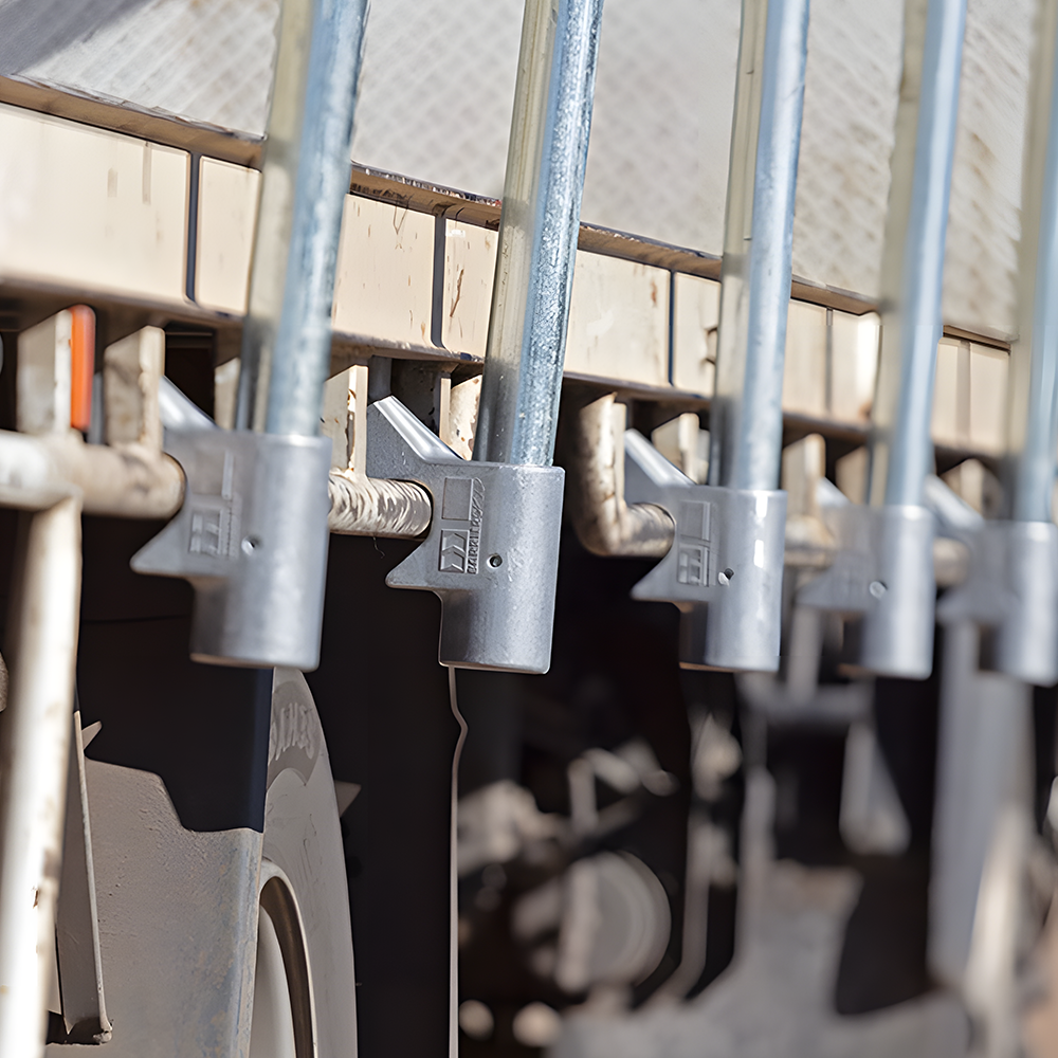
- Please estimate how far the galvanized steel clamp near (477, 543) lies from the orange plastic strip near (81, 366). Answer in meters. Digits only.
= 0.243
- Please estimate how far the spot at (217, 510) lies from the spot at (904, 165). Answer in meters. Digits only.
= 0.654
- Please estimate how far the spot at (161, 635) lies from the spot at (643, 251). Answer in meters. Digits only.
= 0.436
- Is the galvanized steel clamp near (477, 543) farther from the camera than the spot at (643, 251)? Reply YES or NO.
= NO
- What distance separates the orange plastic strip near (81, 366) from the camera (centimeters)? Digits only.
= 115.5
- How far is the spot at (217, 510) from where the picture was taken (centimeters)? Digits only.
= 115.0
